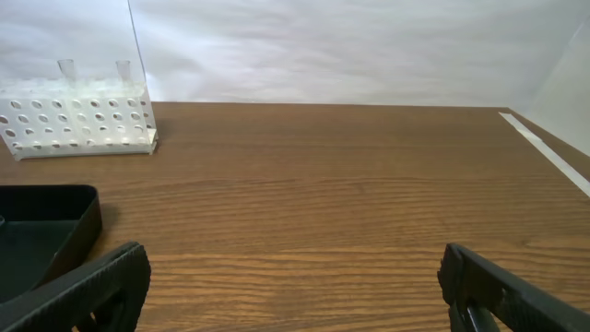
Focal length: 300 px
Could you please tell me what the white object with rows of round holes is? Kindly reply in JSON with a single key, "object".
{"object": "rack"}
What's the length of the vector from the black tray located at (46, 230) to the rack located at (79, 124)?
6.2 inches
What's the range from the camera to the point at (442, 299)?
10.8 inches
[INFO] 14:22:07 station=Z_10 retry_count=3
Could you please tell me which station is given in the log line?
The station in the log line is Z_10.
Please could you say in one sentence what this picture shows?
The picture shows a gripper's view of a wooden table with a white perforated rack and a black tray on the left side.
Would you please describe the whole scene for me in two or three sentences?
A mostly empty brown wood-grain table stands in front of a plain white backdrop, with a white perforated rack holding two clear tube-like items at the back left and a black tray at the left edge. A white strip runs along the right side of the table. Two dark gripper fingers reach in from the lower corners.
